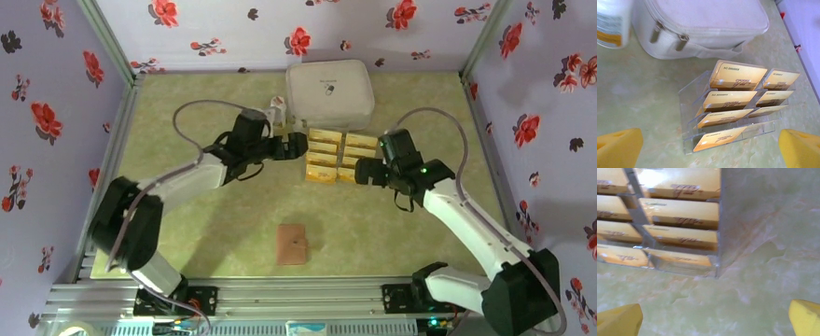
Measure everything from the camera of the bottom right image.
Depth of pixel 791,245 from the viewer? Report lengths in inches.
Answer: ~8.5 in
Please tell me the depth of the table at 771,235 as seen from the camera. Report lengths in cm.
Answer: ~22.2 cm
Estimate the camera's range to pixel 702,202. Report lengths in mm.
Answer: ~143 mm
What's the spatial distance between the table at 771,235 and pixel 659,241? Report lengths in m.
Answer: ~0.165 m
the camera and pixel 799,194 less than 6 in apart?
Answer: no
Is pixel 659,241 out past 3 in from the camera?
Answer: yes
